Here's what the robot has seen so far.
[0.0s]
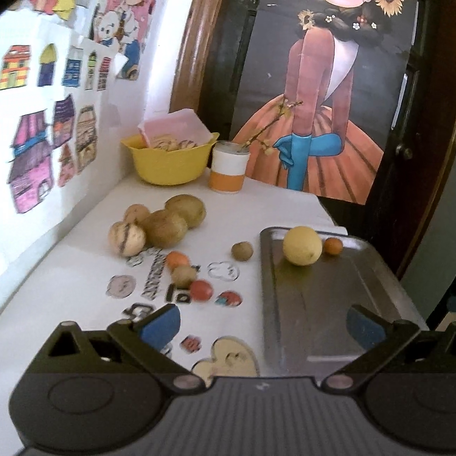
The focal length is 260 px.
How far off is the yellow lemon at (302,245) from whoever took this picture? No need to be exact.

The yellow lemon at (302,245) is at a depth of 14 inches.

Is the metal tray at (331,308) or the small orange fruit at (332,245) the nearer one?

Comparing how far the metal tray at (331,308) and the small orange fruit at (332,245) are from the camera, the nearer is the metal tray.

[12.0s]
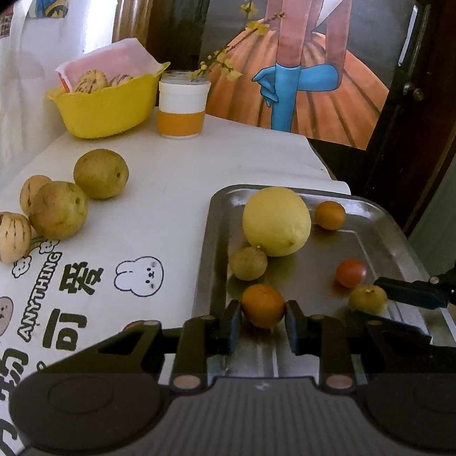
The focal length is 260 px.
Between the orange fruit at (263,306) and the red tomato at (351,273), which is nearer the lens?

Looking at the red tomato at (351,273) and the orange fruit at (263,306), the camera sits closer to the orange fruit.

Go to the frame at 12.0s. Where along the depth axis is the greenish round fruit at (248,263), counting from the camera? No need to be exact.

The image puts the greenish round fruit at (248,263) at a depth of 7 inches.

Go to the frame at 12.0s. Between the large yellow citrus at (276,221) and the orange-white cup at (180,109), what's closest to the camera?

Between the large yellow citrus at (276,221) and the orange-white cup at (180,109), the one that comes first in depth is the large yellow citrus.

